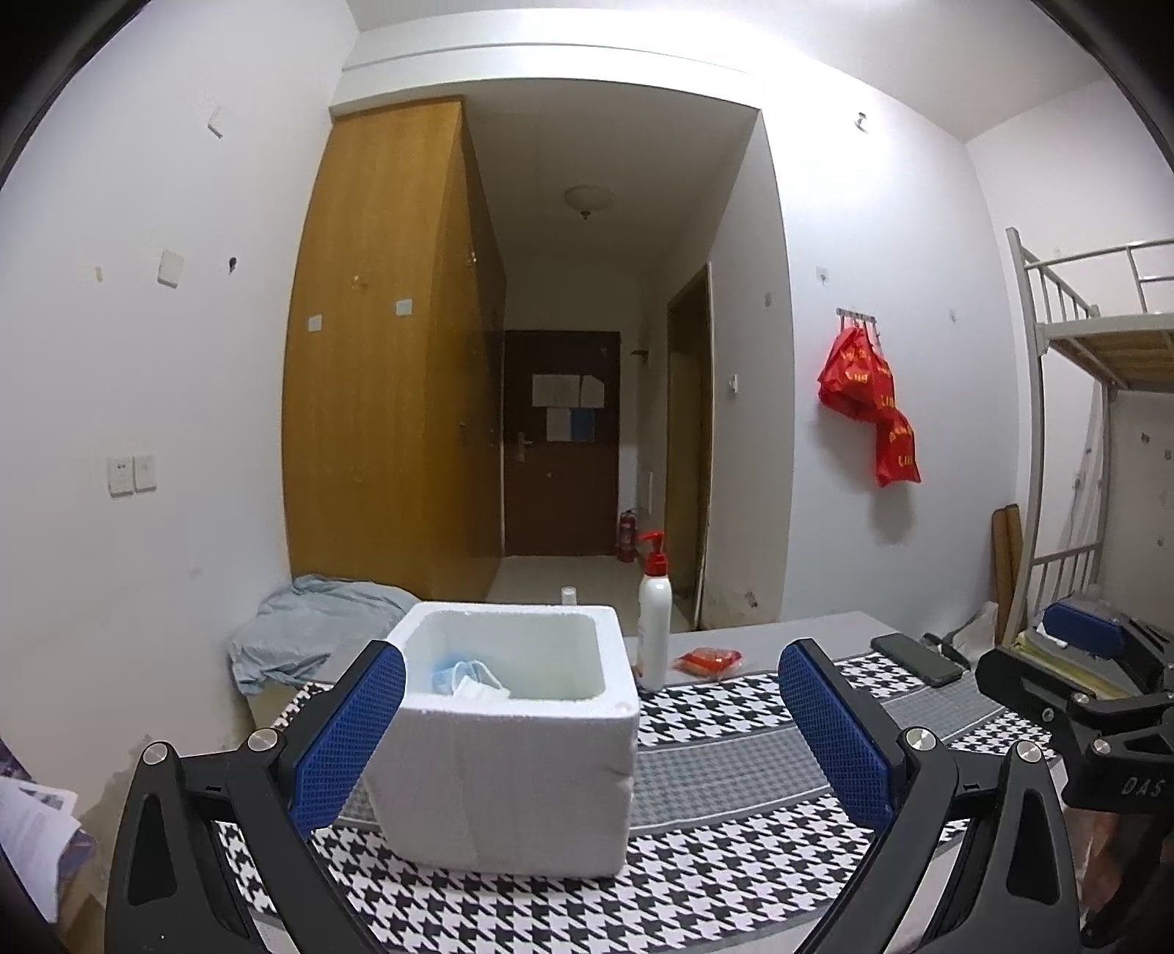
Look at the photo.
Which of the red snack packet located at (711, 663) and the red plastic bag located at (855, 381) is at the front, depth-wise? That would be the red snack packet.
